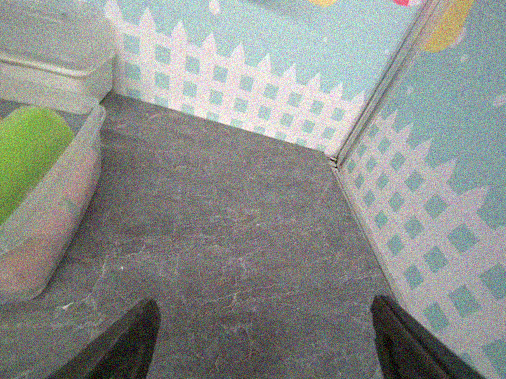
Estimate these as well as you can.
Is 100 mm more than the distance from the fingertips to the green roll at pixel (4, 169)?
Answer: No
